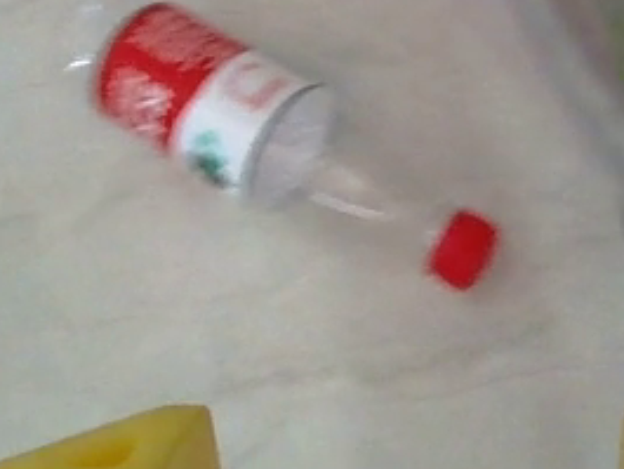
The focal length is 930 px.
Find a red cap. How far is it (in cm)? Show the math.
Location: (462, 253)
Edges: (445, 284), (481, 218)
Span in pixels = √((481 − 445)² + (284 − 218)²) = 75 px
Real span ≈ 3.1 cm
Distance from the camera = focal length × real span / span in pixels = 930 × 3.1 / 75 = 38.4 cm
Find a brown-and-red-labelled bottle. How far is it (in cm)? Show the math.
Location: (215, 104)
Edges: (106, 48), (494, 256)
Span in pixels = √((494 − 106)² + (256 − 48)²) = 440 px
Real span ≈ 19.4 cm
Distance from the camera = focal length × real span / span in pixels = 930 × 19.4 / 440 = 41.0 cm
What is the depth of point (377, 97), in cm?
44.9
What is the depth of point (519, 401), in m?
0.395
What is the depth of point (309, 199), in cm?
44.1
